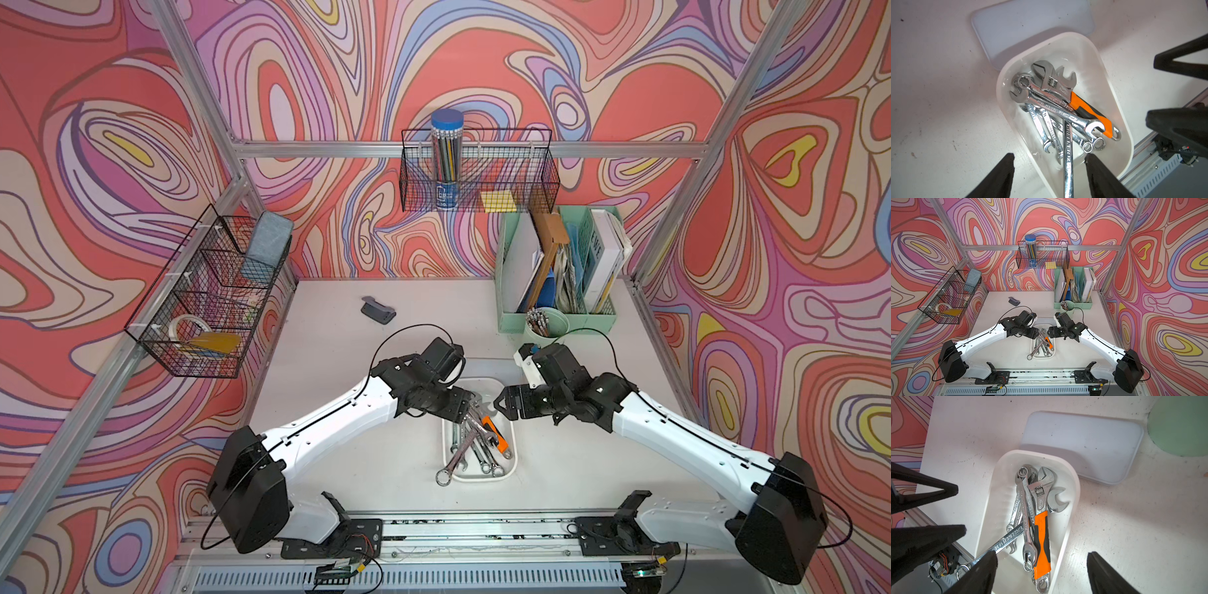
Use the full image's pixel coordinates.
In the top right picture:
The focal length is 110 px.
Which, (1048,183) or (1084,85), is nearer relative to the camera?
(1048,183)

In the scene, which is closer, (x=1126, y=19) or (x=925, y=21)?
(x=925, y=21)

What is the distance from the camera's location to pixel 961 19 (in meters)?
0.183

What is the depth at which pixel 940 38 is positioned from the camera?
0.177 m

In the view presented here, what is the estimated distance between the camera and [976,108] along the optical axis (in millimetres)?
194

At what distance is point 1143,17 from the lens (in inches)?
10.47

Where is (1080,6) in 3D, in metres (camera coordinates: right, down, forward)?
(0.057, -0.155, 0.201)

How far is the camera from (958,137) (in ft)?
0.620

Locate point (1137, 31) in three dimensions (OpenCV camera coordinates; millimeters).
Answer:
(210, -149, 264)

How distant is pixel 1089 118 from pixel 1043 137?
3.79 inches

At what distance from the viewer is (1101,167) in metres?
0.075

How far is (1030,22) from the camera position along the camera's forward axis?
0.183m

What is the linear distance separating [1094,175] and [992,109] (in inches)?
7.26

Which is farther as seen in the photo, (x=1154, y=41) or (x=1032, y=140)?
(x=1154, y=41)

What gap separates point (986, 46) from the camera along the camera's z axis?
17.1cm

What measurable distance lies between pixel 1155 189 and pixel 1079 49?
1.341 feet

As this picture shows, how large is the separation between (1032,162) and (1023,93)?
0.101 m
